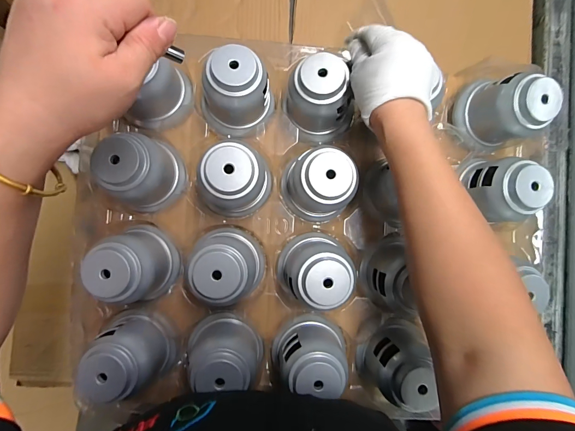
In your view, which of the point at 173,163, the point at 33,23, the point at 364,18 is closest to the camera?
the point at 33,23

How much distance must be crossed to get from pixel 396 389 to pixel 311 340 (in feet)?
0.33

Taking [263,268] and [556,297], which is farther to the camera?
[556,297]

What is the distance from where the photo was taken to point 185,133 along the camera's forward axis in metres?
0.40

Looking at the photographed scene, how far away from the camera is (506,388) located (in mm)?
200

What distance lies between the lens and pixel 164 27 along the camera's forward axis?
0.19 metres

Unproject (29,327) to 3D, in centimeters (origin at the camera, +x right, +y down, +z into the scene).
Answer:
(-39.9, 17.3, 47.4)

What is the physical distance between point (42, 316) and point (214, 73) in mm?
459

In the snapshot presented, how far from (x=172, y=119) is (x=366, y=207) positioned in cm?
27.1

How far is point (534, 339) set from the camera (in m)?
0.21

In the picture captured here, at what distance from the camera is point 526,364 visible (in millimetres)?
199

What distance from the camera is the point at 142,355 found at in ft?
1.06

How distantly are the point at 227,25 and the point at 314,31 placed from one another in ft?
0.47

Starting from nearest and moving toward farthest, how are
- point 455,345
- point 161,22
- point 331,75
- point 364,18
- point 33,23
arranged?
point 33,23
point 161,22
point 455,345
point 331,75
point 364,18

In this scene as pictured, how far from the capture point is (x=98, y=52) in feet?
0.54

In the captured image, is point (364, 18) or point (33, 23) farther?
point (364, 18)

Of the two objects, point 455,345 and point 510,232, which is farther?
point 510,232

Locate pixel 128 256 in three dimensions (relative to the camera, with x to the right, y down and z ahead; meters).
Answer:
(-0.158, 0.041, 0.306)

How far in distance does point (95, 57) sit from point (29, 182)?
8.4 cm

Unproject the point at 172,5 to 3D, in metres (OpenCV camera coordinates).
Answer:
(-0.183, -0.337, 0.492)

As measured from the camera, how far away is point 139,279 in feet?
1.02

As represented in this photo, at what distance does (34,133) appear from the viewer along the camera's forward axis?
170mm

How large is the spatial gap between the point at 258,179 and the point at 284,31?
32.3 centimetres
